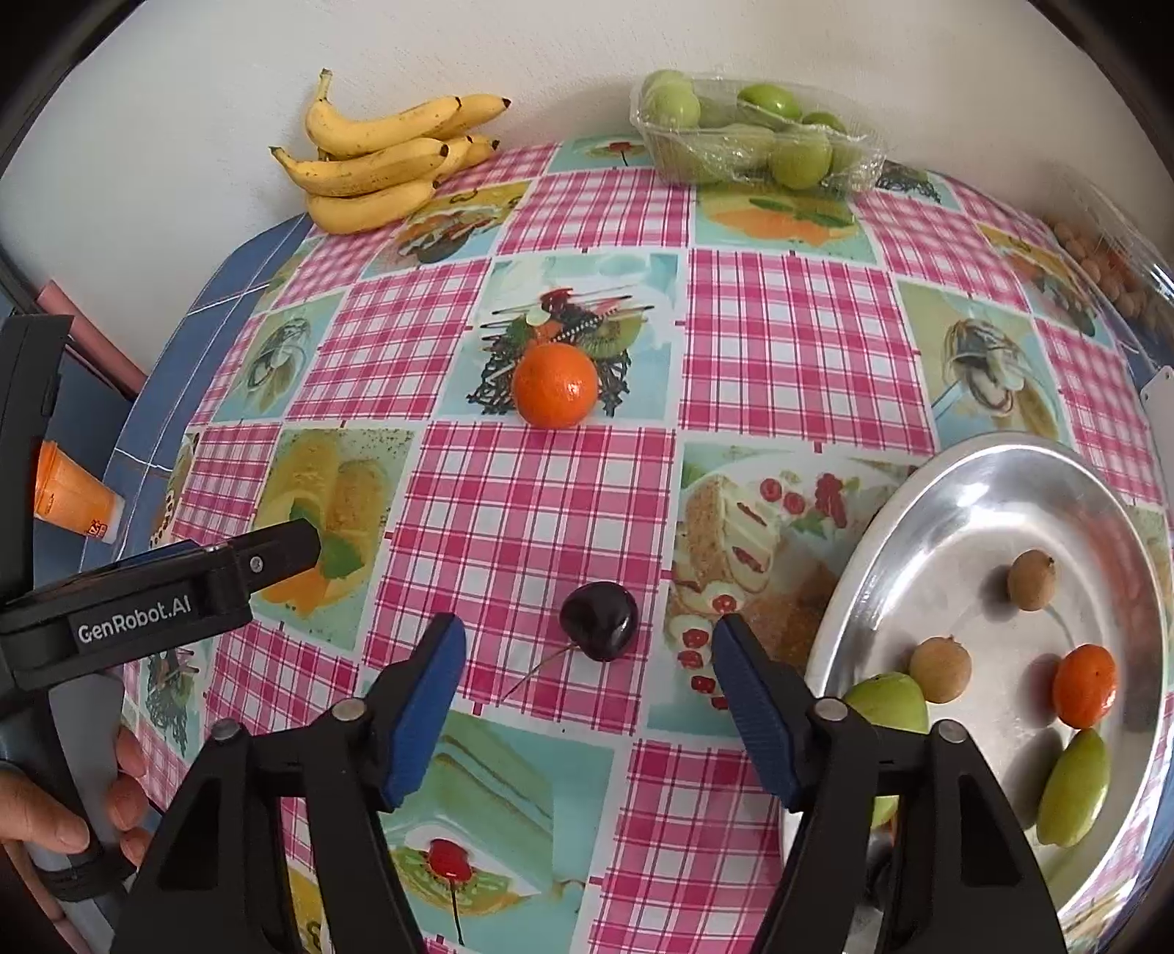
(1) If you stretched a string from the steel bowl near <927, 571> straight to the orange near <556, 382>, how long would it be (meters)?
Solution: It's about 0.17 m.
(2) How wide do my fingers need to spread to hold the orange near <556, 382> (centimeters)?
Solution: Something like 4 cm.
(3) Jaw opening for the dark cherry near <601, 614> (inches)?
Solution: The dark cherry near <601, 614>: about 1 in.
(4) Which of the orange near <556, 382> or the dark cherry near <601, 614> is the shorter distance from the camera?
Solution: The dark cherry sits closer.
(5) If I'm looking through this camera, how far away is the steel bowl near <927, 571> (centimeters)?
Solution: The steel bowl near <927, 571> sits about 14 cm away.
